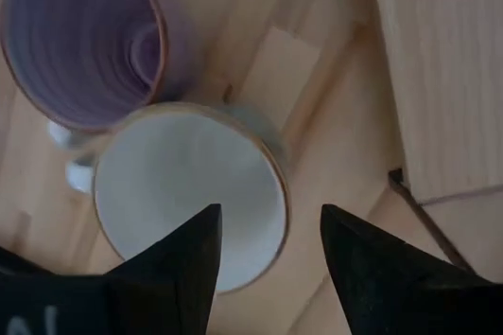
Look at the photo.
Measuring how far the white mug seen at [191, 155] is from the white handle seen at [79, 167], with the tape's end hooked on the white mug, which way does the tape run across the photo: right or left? left
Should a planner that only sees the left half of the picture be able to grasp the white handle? yes
